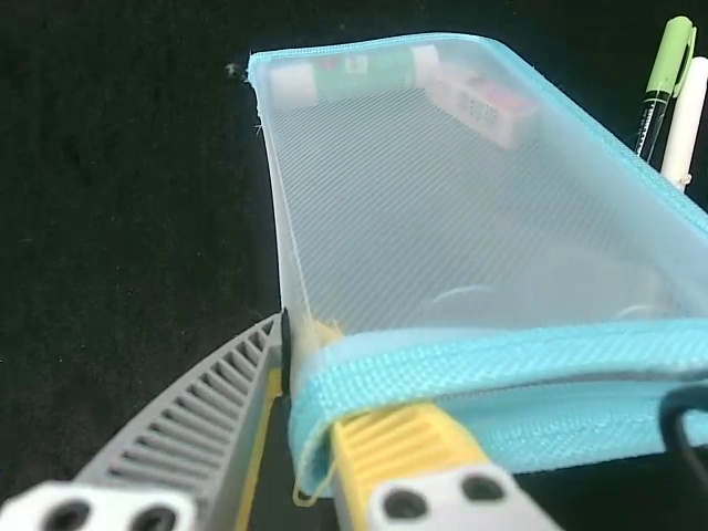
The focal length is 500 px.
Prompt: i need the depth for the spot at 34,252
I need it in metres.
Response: around 0.281 m

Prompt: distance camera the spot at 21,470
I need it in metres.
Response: around 0.276 m

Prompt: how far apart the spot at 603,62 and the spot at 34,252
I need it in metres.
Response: around 0.329 m

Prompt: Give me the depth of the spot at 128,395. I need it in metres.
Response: around 0.275 m

